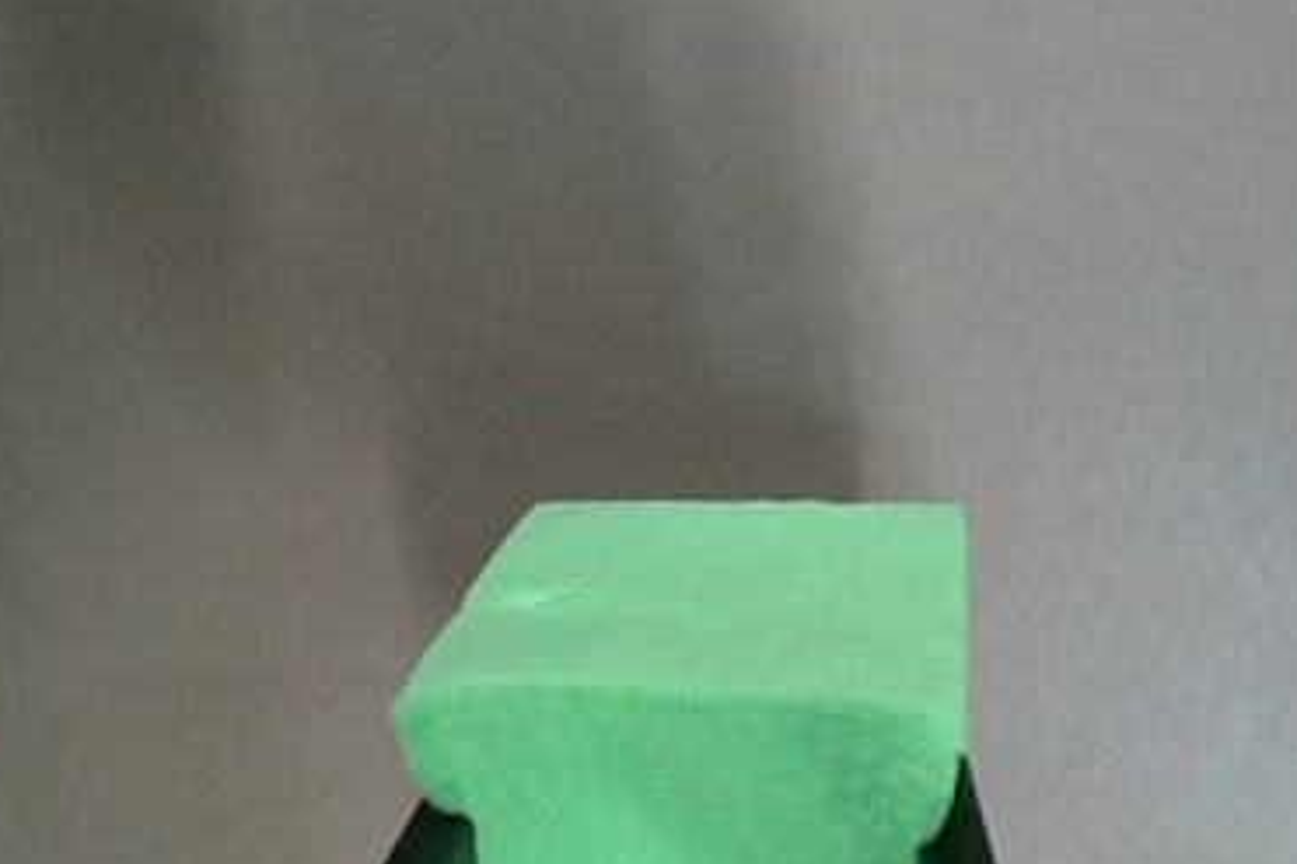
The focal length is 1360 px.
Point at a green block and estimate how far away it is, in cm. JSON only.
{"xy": [690, 708], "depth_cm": 13.4}
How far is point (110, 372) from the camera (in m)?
0.243
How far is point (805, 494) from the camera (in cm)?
23.4
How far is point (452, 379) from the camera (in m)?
0.238
